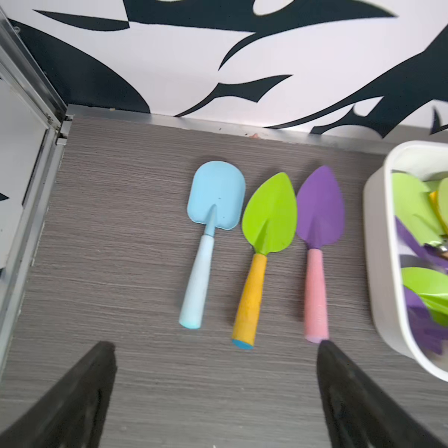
**Tool tip moves 30 cm along its heading. Still short of the light blue plastic shovel @ (216, 198) afterwards? Reply YES or NO.**
NO.

**Tool tip moves 60 cm along its heading. Still short of the purple shovel @ (320, 206) afterwards? Reply YES or NO.**
NO.

**Tool tip moves 10 cm along its heading. Still short of the white plastic storage box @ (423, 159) afterwards? Reply YES or NO.**
YES.

**Side offset from my fingertips to the light blue plastic shovel @ (216, 198)?**
Close to 0.9 cm right.

